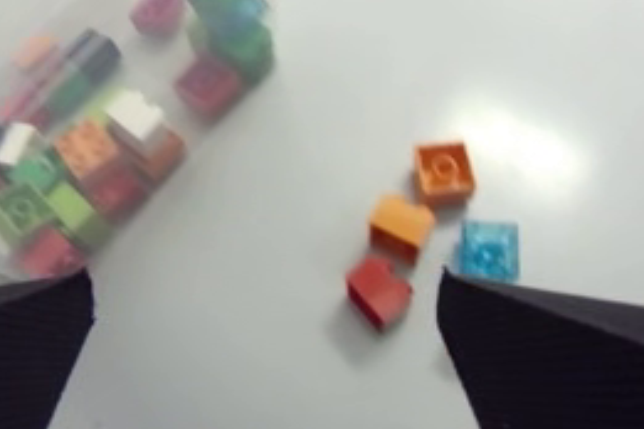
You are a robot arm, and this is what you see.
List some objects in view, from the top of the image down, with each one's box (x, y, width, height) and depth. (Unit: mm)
green toy block: [212, 25, 62, 59], 356 mm
red toy block: [175, 54, 67, 64], 336 mm
green toy block: [47, 69, 47, 52], 239 mm
white toy block: [106, 89, 59, 69], 299 mm
orange toy block: [54, 118, 67, 69], 273 mm
orange toy block: [133, 128, 52, 57], 342 mm
orange toy block: [415, 143, 61, 64], 317 mm
green toy block: [10, 150, 54, 45], 252 mm
red toy block: [86, 165, 62, 54], 319 mm
green toy block: [44, 182, 70, 67], 290 mm
orange toy block: [370, 195, 64, 69], 285 mm
blue translucent toy block: [456, 222, 62, 62], 280 mm
red toy block: [17, 227, 67, 52], 293 mm
red toy block: [345, 256, 67, 74], 271 mm

